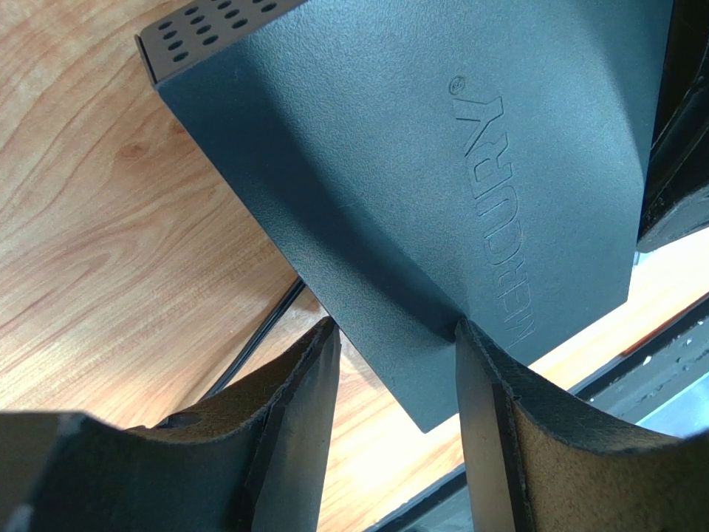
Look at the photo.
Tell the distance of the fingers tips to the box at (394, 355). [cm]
The gap is 0.8 centimeters.
